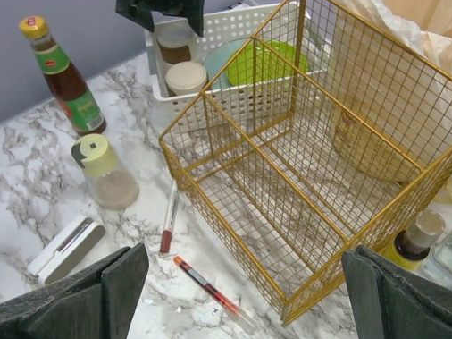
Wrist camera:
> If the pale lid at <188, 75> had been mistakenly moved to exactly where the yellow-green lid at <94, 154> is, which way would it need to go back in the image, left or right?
right
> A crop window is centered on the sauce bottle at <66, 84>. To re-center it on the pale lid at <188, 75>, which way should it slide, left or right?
right
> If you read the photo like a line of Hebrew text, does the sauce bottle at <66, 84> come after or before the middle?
after
